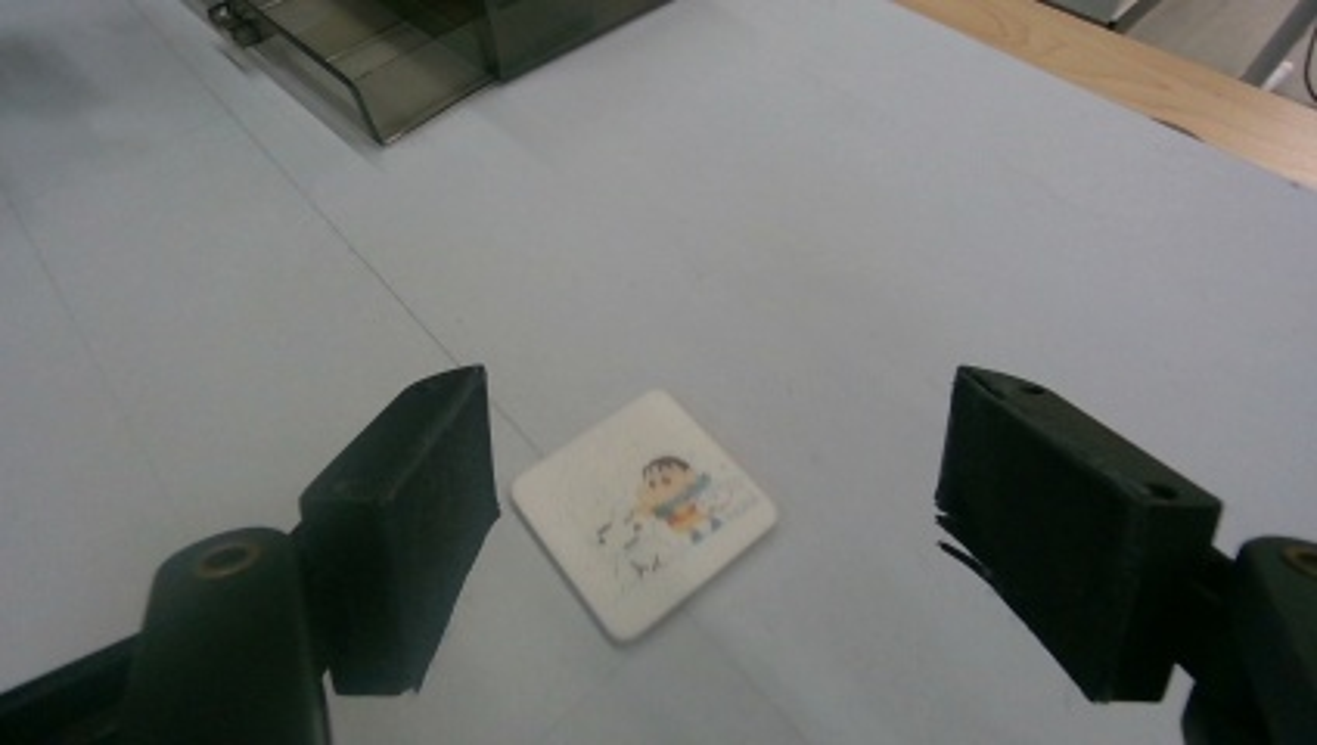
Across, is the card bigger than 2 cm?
Yes.
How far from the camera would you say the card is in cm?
19.1 cm.
